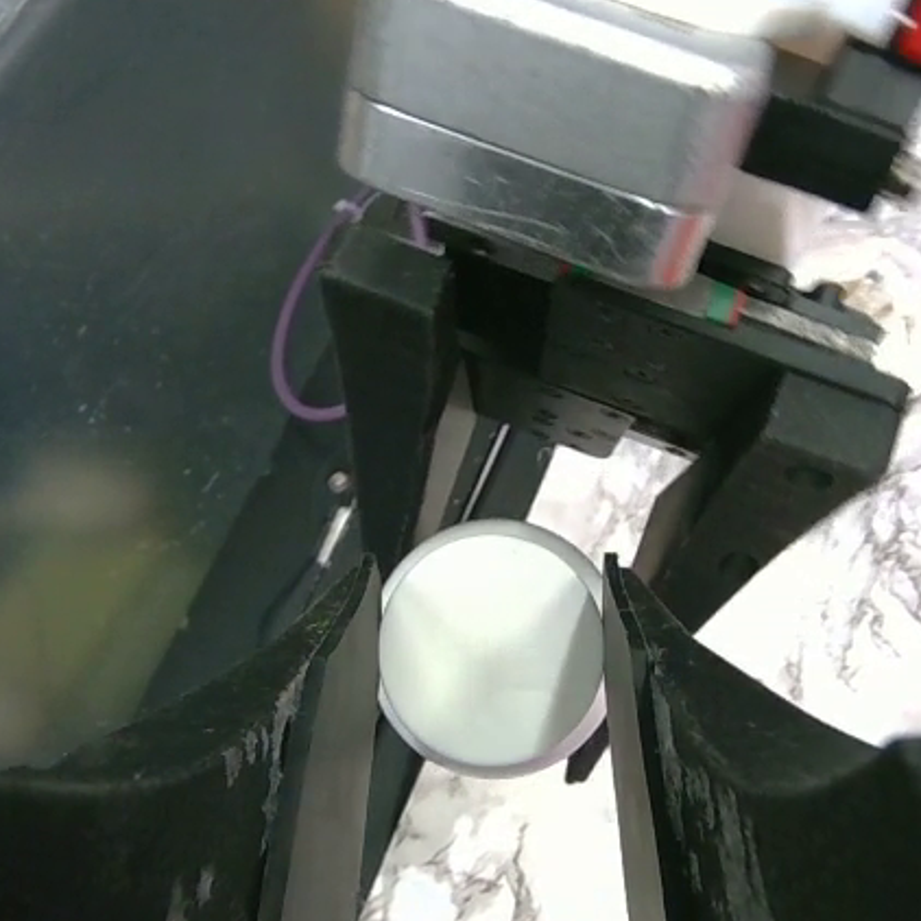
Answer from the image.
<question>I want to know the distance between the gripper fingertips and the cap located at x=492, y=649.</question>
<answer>roughly 1.0 centimetres</answer>
